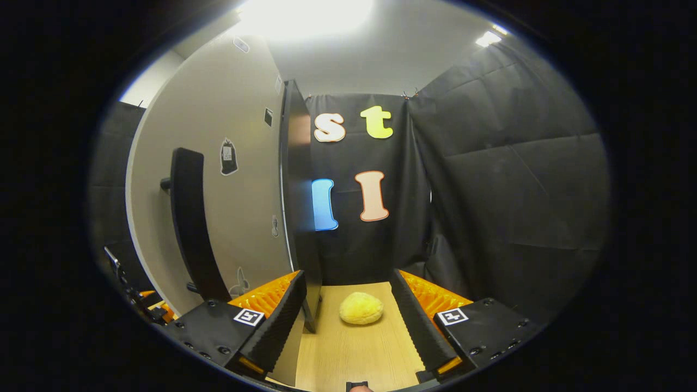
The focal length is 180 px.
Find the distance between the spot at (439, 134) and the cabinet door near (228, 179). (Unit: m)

approx 0.731 m

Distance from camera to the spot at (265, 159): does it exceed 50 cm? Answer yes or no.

no

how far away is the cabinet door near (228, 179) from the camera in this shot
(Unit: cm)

About 16.4 cm.

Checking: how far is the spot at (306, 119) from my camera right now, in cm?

I'd estimate 53.5 cm.

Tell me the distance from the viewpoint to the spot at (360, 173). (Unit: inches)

31.6 in or so.

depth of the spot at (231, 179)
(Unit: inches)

I'd say 6.6 in.

